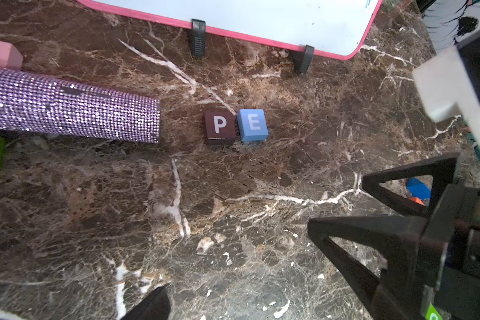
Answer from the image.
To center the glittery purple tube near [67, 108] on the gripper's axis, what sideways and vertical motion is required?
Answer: 14.2 cm left and 6.3 cm up.
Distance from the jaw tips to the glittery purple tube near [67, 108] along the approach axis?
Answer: 8.9 cm.
